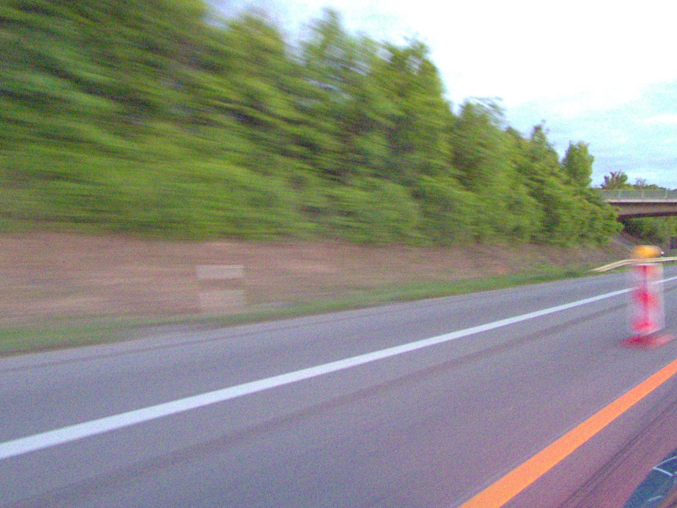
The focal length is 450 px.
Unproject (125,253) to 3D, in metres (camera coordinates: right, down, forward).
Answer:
(-5.69, -0.02, 11.62)

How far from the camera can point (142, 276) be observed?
1116 cm

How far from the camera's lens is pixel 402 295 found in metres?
13.2

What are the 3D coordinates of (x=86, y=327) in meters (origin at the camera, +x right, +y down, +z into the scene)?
(-4.45, 1.26, 7.68)

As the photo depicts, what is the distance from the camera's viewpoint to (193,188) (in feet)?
42.9

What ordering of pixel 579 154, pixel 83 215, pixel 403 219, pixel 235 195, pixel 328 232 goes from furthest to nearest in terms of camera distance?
1. pixel 579 154
2. pixel 403 219
3. pixel 328 232
4. pixel 235 195
5. pixel 83 215

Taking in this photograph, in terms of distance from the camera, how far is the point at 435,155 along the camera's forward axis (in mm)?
23280

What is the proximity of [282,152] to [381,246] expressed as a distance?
234 inches

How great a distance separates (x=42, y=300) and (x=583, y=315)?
1162 centimetres

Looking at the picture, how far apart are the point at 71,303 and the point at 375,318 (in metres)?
6.46

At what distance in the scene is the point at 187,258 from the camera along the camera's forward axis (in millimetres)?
12765

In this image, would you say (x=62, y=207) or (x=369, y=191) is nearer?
(x=62, y=207)

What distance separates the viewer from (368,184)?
67.6 feet

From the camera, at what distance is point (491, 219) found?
94.2ft

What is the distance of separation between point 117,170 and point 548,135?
3789cm

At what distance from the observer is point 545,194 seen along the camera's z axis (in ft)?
118

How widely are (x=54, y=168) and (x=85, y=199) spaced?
1.06 meters

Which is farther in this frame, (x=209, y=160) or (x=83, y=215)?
(x=209, y=160)

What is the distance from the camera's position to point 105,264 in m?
10.9

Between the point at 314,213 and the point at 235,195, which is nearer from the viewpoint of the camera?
the point at 235,195

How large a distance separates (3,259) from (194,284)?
4.31 m

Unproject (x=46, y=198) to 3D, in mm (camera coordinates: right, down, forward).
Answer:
(-7253, -1314, 10644)

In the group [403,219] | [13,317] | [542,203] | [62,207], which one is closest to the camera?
[13,317]
